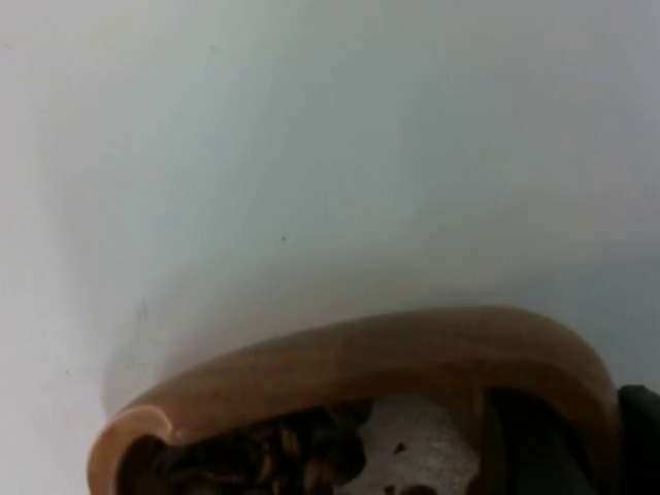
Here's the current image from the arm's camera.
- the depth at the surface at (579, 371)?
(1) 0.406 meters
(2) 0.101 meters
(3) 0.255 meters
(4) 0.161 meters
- (2) 0.101 meters
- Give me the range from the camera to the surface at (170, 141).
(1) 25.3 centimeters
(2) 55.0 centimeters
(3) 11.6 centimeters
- (3) 11.6 centimeters
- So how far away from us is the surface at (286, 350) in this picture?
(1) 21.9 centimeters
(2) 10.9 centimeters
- (2) 10.9 centimeters
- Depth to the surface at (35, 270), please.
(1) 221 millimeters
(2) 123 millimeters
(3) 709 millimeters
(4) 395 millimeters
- (2) 123 millimeters
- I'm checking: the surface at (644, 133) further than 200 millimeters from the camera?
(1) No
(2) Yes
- (1) No
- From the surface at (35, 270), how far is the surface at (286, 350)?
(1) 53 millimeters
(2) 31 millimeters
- (1) 53 millimeters
